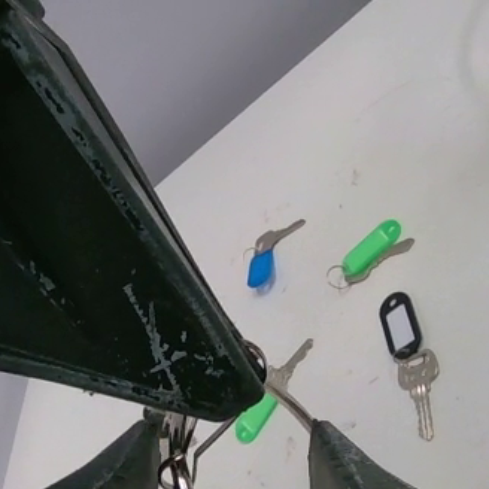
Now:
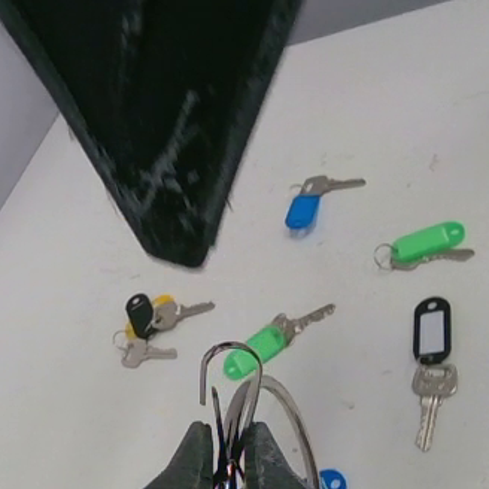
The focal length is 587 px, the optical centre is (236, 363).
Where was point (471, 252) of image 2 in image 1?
[411, 240]
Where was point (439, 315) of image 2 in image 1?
[401, 309]
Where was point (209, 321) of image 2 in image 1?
hidden
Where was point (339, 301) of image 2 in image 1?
[314, 334]
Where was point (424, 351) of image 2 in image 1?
[398, 347]
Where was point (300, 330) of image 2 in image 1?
[290, 374]
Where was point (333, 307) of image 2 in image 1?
[311, 342]
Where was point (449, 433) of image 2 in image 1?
[445, 413]
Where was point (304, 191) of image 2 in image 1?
[258, 251]
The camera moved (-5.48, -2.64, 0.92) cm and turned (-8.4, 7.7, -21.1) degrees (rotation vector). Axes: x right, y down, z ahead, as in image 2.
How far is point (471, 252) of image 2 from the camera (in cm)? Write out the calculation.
Match in image 1: (411, 240)
Lens distortion: small
Corrected for the turn = (411, 240) rotated by (8.4, -7.7, 21.1) degrees = (382, 213)
Parallax in x = 382 - 471 = -89 px
Pixels from centre = 382 - 236 = 146 px
Depth = (focal length * move right - pixels from centre * move ahead) / parallax = (587 * (-5.48) - 146 * 0.92) / (-89) = (-3216.76 - 134.32) / (-89) = -3351.08 / (-89) = 37.7 cm
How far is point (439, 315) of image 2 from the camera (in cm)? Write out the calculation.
Match in image 1: (401, 309)
Lens distortion: small
Corrected for the turn = (401, 309) rotated by (8.4, -7.7, 21.1) degrees = (346, 274)
Parallax in x = 346 - 439 = -93 px
Pixels from centre = 346 - 236 = 110 px
Depth = (focal length * move right - pixels from centre * move ahead) / parallax = (587 * (-5.48) - 110 * 0.92) / (-93) = (-3216.76 - 101.2) / (-93) = -3317.96 / (-93) = 35.7 cm
